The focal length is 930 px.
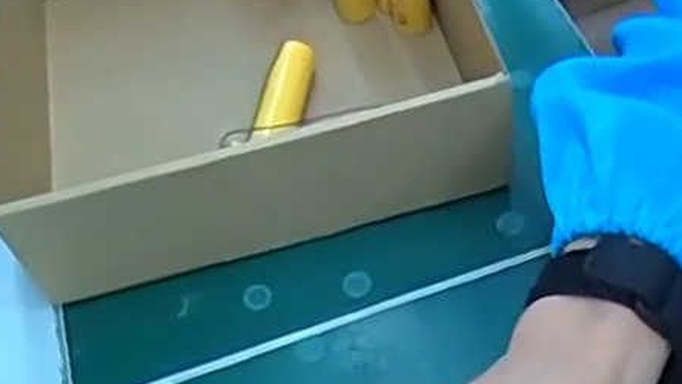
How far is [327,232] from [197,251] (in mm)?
62

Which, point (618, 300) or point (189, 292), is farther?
point (189, 292)

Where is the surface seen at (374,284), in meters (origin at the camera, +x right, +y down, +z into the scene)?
(0.016, 0.043, 0.429)

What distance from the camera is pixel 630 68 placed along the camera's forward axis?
36.7cm

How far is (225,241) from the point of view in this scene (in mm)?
434

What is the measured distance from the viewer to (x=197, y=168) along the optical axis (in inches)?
15.44

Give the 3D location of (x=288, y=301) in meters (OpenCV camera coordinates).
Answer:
(-0.024, 0.050, 0.431)

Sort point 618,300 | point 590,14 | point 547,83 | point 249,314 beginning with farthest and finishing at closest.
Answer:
point 590,14 → point 249,314 → point 547,83 → point 618,300

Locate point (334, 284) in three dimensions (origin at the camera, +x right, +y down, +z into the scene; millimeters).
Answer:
(-3, 43, 433)

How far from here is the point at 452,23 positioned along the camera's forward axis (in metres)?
0.536

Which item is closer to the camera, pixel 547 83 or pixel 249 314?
pixel 547 83

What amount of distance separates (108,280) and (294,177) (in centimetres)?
10.4

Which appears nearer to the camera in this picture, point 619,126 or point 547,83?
point 619,126

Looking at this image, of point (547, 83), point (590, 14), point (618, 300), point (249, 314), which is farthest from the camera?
point (590, 14)

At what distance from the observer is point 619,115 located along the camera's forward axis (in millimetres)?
344

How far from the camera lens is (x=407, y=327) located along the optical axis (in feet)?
1.375

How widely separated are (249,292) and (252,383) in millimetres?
45

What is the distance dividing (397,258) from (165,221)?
0.107 m

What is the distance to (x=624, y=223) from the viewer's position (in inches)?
13.14

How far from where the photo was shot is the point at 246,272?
1.459 feet

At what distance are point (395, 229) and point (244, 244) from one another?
7.2 cm

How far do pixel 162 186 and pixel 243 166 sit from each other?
0.035 metres

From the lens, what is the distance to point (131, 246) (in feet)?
1.387
